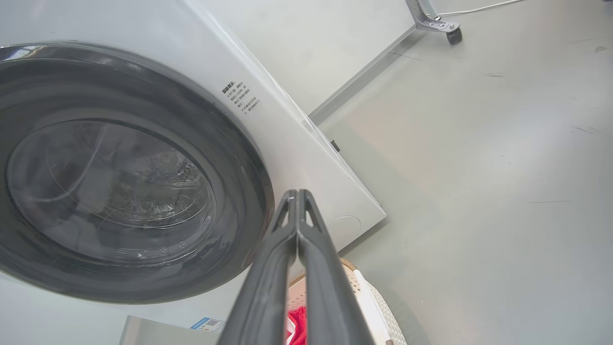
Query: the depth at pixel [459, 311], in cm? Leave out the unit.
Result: 41.2
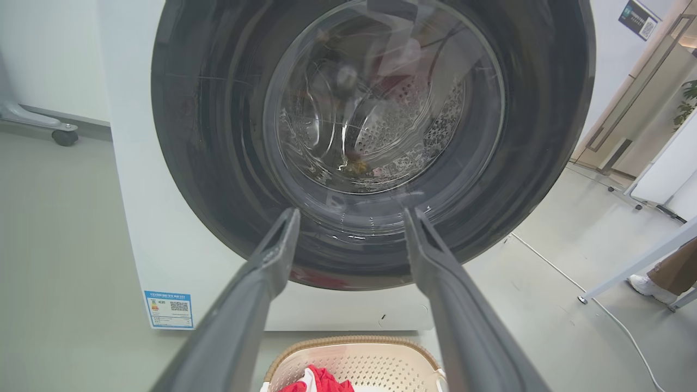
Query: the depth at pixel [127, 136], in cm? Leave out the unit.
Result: 27.5
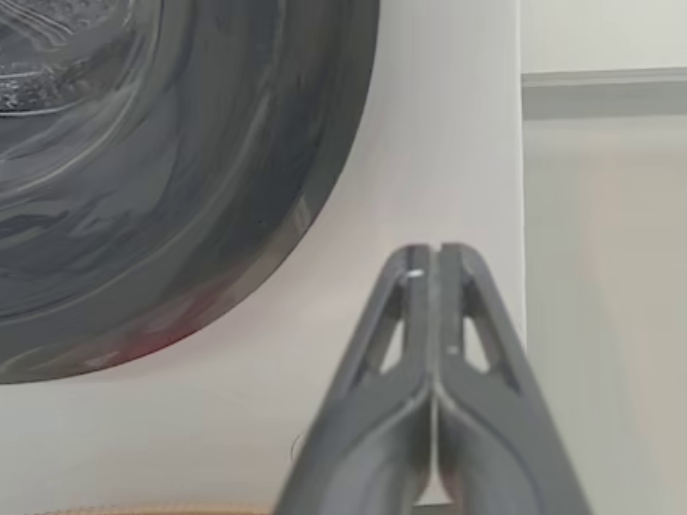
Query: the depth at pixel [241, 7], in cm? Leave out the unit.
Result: 36.6
